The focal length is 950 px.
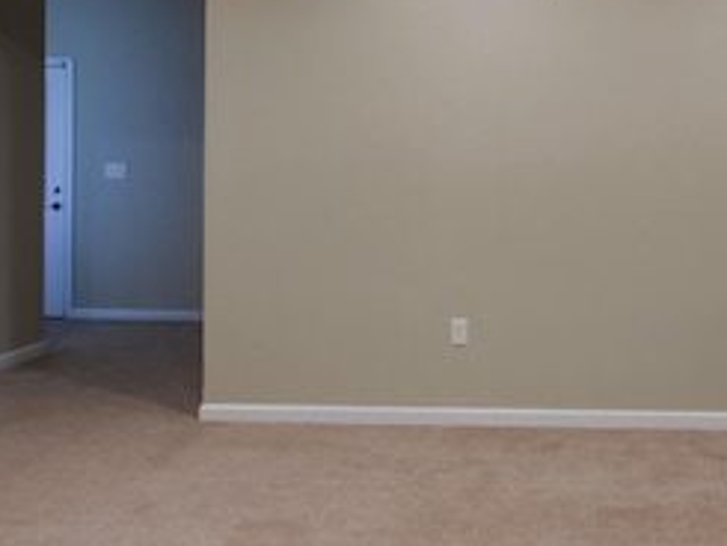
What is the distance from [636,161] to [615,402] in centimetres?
111

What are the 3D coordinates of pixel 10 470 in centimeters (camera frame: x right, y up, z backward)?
(-131, -73, -409)

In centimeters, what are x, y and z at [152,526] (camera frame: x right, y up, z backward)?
(-65, -80, -339)

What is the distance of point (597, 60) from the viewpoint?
4.19m

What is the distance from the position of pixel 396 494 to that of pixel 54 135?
5.57m

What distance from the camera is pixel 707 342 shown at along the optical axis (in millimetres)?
4197

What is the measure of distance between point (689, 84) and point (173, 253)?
4898mm

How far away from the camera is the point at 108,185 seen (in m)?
8.07

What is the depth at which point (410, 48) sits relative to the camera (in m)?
4.38

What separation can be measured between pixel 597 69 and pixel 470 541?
2.21 meters

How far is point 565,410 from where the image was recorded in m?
4.37

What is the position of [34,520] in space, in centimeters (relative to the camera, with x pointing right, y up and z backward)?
(-104, -79, -350)

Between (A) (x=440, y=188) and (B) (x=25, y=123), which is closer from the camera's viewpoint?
(A) (x=440, y=188)

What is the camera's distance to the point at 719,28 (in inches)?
159

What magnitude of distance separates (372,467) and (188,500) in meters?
0.70

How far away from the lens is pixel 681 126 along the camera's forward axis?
13.5 feet

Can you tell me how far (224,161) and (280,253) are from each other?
51cm

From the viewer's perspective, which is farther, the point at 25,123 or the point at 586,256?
the point at 25,123

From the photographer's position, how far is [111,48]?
7948 mm

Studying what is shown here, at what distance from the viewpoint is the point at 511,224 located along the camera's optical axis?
4.36 m
